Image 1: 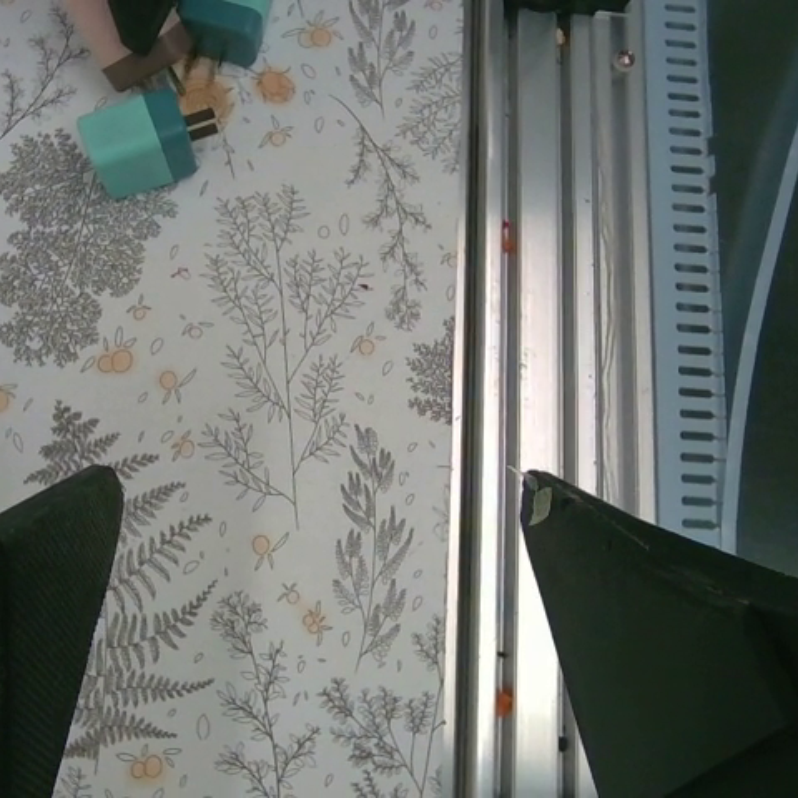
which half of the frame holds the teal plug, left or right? left
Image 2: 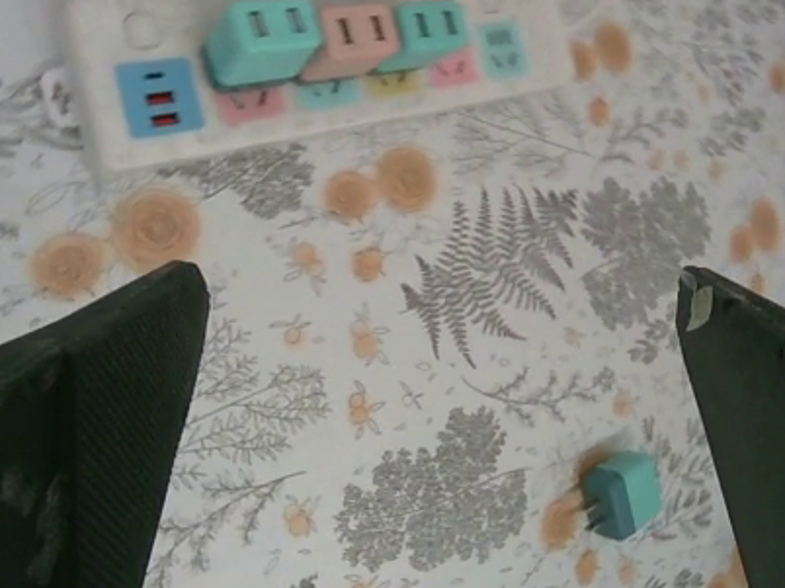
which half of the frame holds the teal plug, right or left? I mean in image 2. right
